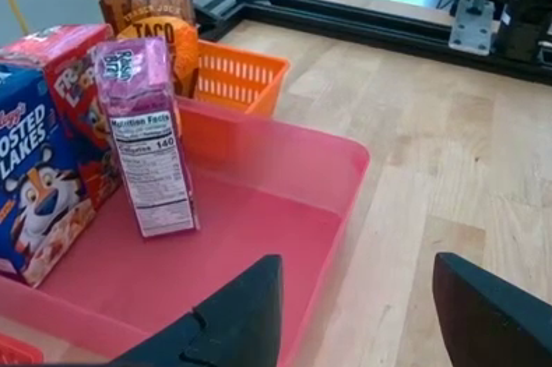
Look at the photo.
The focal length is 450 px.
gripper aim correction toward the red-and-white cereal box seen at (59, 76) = left by 16.7 centimetres and up by 2.7 centimetres
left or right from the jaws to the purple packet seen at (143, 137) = left
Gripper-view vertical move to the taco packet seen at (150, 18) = up
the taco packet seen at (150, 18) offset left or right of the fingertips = left by 15.4 centimetres
